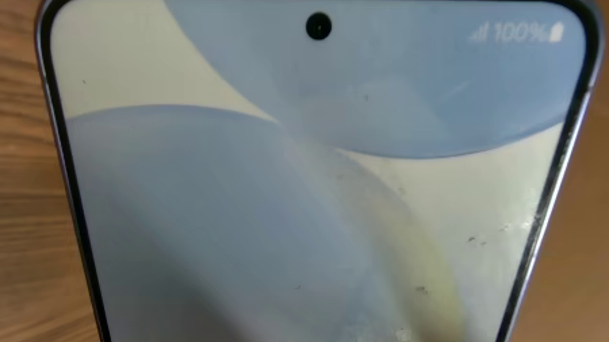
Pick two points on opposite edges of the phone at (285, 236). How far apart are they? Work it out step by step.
True size ~ 7.6 cm
Opposite edges: (79, 236), (540, 236)
Size in pixels = 540 - 79 = 461 px
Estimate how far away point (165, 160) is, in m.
0.068
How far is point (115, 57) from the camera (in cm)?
6.3
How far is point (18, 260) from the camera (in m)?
0.227
